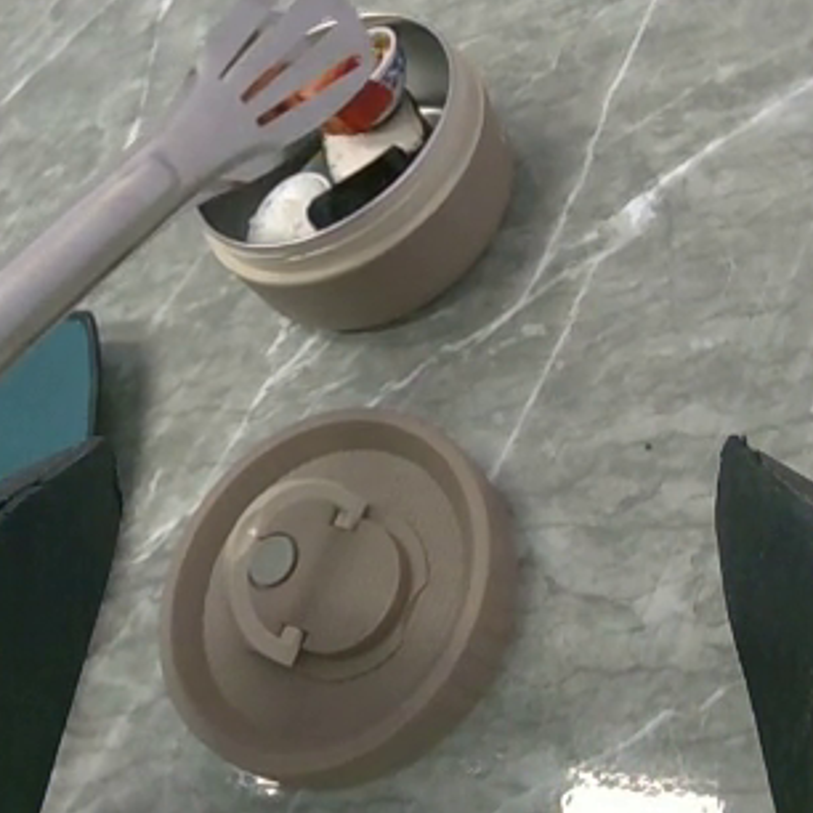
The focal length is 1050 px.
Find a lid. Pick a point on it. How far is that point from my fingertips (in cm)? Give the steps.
Where the fingertips would meet: at (410, 469), depth ≈ 14.9 cm
Lid: at (341, 585), depth ≈ 31.3 cm
Forward = object depth − fingertip depth = 31.3 − 14.9 = 16.4 cm
Right of the fingertips ≈ -2.7 cm
Down from the fingertips ≈ 5.5 cm
Total distance = √(forward² + right² + down²) = √(16.4² + (-2.7)² + 5.5²) = 17.5 cm
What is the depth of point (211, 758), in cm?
32.1
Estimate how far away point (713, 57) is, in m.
0.387
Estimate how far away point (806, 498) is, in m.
0.118
